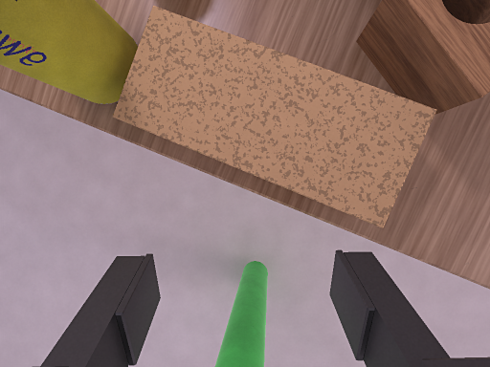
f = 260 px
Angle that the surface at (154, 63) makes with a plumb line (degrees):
90
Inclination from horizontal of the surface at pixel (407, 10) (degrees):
89
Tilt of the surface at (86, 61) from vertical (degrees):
0
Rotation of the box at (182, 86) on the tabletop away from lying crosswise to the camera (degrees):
22
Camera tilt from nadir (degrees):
6
